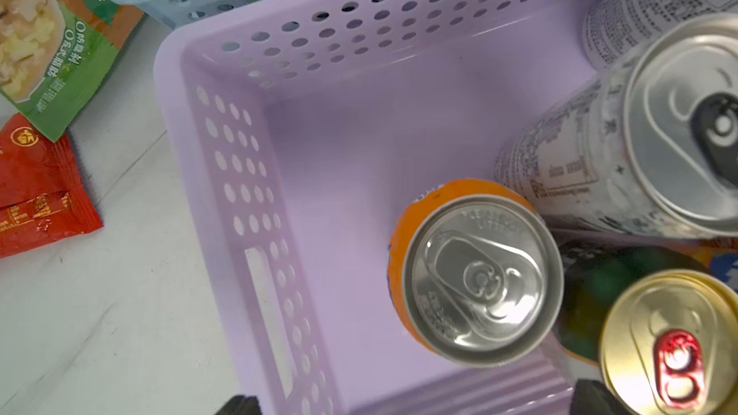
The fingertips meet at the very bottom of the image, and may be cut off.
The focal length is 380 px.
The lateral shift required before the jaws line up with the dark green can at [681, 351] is ten centimetres right.
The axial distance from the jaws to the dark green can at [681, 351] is three centimetres.
